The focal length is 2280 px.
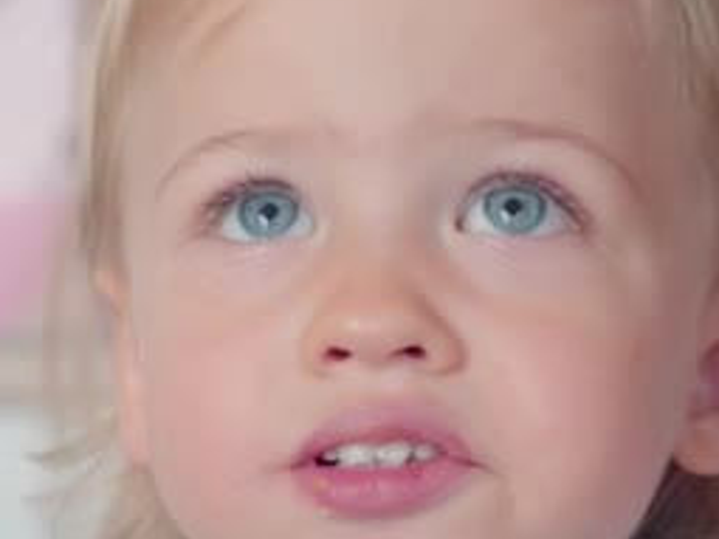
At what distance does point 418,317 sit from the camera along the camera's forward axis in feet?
2.35

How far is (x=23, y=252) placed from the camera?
2315 millimetres

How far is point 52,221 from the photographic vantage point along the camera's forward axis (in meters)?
2.44

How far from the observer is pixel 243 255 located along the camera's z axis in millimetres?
775

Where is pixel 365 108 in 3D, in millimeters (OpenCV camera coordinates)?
(2, -52, 744)

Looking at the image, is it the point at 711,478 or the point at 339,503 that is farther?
the point at 711,478

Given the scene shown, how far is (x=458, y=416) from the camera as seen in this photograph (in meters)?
0.72

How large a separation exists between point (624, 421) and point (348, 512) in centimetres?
9

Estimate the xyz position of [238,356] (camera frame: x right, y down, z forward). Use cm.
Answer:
(-4, 3, 76)

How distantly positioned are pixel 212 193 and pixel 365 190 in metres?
0.07

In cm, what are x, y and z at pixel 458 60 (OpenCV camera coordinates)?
(3, -7, 74)

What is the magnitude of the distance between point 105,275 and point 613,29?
0.76ft

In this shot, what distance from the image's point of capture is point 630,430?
75 cm

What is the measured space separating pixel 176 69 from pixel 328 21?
73 mm

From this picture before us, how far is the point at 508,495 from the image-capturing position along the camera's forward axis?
725 mm

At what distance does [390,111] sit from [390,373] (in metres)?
0.09

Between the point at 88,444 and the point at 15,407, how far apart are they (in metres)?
0.98

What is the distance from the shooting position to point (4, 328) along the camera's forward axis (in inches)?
88.7

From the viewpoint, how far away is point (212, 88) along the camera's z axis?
78 cm
